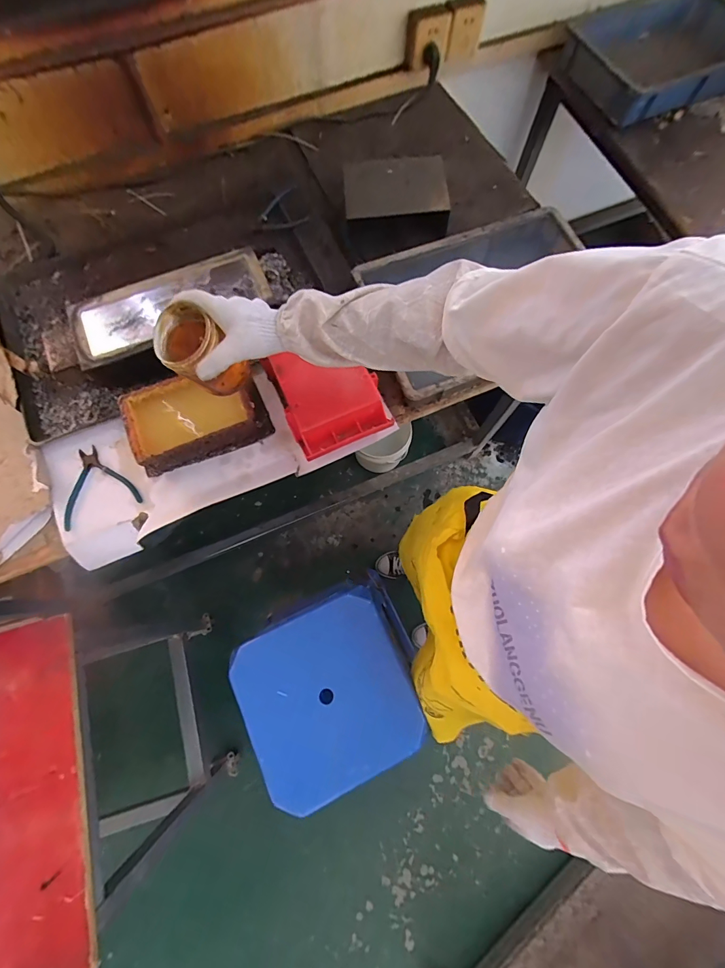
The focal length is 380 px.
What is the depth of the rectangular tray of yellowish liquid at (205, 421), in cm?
66.6
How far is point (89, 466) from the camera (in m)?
0.665
